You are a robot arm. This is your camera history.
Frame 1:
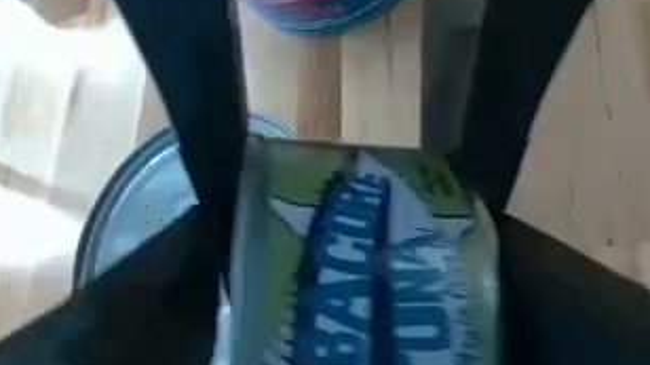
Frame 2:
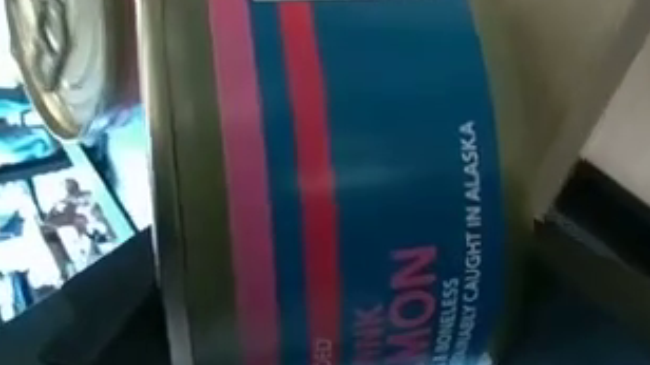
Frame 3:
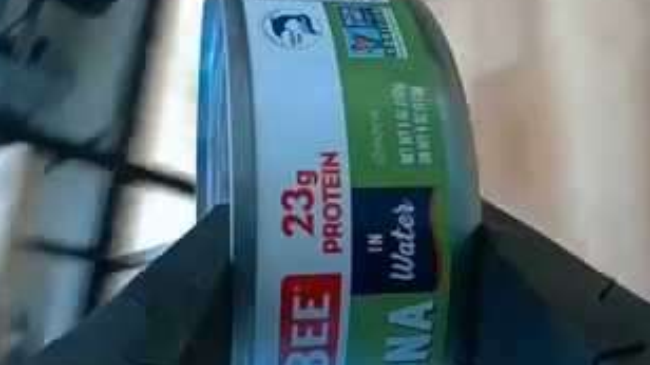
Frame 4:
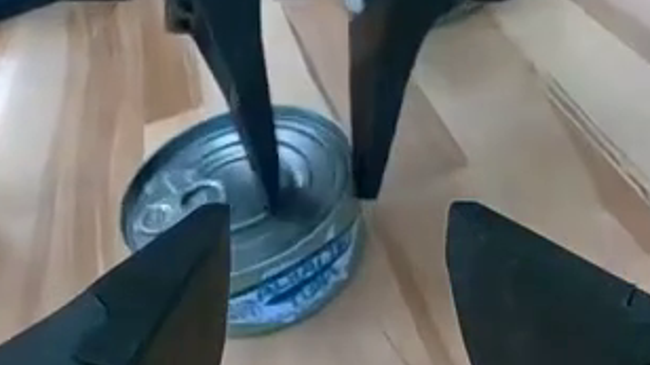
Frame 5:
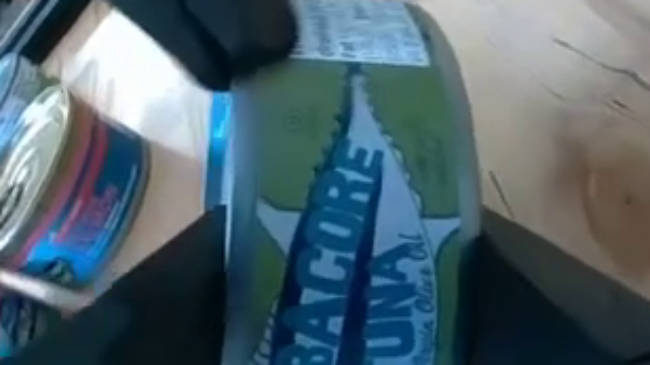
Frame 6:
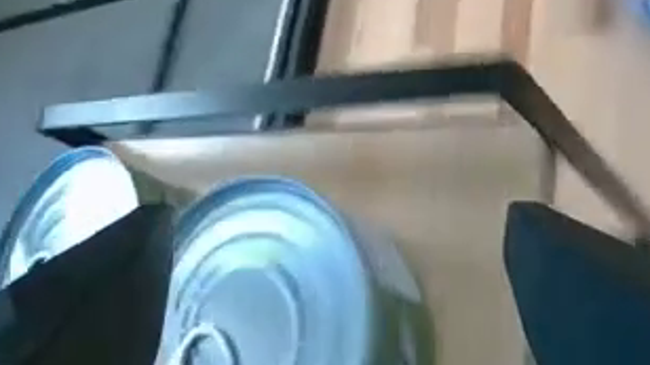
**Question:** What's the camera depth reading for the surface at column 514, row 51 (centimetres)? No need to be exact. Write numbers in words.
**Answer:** thirty-seven centimetres

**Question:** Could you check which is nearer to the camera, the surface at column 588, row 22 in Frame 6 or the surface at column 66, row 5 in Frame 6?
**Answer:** the surface at column 588, row 22 in Frame 6

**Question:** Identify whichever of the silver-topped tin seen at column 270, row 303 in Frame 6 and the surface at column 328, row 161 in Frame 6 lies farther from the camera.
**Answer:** the surface at column 328, row 161 in Frame 6

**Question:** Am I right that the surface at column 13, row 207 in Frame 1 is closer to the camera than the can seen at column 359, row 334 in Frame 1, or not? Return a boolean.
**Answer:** false

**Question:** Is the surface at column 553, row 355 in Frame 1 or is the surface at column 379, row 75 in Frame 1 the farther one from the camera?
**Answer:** the surface at column 379, row 75 in Frame 1

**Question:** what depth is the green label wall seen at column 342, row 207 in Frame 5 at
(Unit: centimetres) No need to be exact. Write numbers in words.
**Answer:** nine centimetres

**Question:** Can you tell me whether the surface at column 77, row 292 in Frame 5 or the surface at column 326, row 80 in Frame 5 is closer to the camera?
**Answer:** the surface at column 326, row 80 in Frame 5

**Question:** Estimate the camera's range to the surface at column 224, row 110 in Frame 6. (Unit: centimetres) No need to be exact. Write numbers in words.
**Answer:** twenty-one centimetres

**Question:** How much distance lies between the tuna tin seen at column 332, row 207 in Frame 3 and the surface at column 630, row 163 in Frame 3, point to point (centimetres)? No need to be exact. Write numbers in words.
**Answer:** eighteen centimetres

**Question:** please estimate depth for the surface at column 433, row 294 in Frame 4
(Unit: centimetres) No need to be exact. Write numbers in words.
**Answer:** twenty-three centimetres

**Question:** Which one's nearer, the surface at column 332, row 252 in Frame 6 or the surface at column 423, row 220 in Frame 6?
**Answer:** the surface at column 332, row 252 in Frame 6

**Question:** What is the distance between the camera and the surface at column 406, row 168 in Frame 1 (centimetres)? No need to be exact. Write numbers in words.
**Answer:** ten centimetres

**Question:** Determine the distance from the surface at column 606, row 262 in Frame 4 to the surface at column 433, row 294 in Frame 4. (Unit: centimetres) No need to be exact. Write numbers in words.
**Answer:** five centimetres

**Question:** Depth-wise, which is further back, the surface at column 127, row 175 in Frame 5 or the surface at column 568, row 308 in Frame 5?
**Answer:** the surface at column 127, row 175 in Frame 5

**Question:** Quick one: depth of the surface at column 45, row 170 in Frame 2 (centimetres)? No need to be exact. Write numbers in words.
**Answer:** three hundred thirty-eight centimetres

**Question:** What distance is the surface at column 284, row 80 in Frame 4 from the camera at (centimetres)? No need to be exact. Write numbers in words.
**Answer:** thirty-four centimetres

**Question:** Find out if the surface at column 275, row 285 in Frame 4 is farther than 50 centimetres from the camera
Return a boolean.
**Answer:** false

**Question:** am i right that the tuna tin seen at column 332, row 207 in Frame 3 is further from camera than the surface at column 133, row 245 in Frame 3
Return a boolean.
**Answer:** false

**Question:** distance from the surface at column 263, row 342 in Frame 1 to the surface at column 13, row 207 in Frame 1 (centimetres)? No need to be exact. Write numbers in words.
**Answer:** twenty-four centimetres

